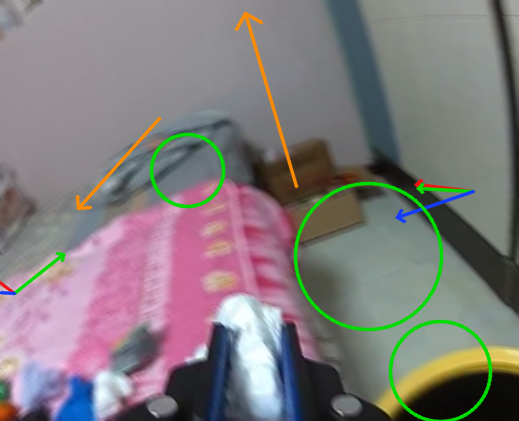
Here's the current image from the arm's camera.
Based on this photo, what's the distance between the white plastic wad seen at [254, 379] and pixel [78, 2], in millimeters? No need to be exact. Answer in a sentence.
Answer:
They're about 1895 mm apart.
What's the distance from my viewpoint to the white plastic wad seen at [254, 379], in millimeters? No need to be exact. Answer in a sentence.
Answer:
That's 104 mm.
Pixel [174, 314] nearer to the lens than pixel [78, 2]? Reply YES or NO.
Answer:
YES
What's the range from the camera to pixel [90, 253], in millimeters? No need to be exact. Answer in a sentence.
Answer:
It's about 876 mm away.
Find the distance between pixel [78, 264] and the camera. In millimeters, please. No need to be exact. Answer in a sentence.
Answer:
It's about 817 mm away.
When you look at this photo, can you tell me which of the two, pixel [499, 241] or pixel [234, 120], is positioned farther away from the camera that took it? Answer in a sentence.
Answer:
Pixel [234, 120] is the more distant one.
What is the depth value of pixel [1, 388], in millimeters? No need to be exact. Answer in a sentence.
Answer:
It's roughly 458 mm from the lens.
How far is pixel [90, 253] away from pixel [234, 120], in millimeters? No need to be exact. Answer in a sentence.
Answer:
That's roughly 1091 mm.
